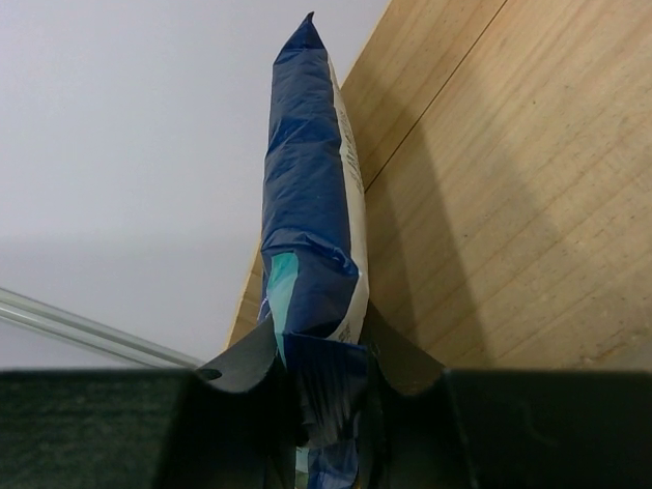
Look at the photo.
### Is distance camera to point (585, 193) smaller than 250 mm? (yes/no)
yes

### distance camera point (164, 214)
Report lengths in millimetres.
488

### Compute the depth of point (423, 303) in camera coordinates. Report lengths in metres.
0.163

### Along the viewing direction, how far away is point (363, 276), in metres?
0.097

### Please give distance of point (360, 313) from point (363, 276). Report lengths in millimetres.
10

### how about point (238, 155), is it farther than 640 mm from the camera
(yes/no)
no

